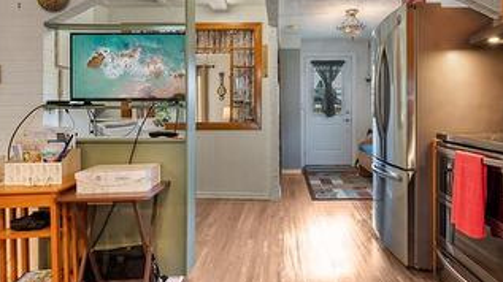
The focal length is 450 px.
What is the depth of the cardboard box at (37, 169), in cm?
234.8
